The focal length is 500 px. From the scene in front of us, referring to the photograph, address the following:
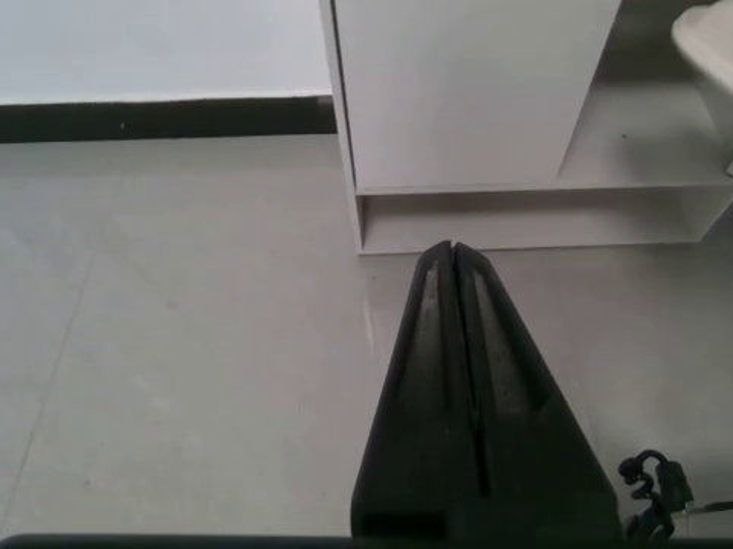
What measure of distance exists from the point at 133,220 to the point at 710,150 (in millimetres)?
807

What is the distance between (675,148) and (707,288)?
211mm

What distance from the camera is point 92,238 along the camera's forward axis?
0.77m

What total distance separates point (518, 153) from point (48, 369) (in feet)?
2.08

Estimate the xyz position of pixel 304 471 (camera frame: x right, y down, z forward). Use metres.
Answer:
(-0.069, 0.225, 0.570)

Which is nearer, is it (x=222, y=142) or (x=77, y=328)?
(x=77, y=328)

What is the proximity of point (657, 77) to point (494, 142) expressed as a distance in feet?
1.07

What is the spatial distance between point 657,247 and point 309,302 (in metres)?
0.52

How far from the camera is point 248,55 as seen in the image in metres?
0.75

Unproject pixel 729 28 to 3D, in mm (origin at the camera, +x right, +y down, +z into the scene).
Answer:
(267, -182, 344)

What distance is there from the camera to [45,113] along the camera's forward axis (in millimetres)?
821

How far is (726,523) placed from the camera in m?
0.51

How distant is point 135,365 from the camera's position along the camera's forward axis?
2.150 feet

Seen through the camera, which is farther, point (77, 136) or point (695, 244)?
point (77, 136)

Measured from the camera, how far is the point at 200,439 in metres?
0.60

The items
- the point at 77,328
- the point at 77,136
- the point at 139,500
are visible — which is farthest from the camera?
the point at 77,136

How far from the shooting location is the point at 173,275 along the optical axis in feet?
2.38

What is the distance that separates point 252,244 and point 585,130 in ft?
1.59

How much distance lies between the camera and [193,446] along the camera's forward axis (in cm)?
59.6

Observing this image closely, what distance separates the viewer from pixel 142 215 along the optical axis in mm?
782

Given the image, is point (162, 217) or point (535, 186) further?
point (162, 217)

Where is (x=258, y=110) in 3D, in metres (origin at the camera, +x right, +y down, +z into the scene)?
(-0.169, -0.261, 0.815)

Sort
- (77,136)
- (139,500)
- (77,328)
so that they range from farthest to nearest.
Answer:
(77,136) > (77,328) > (139,500)
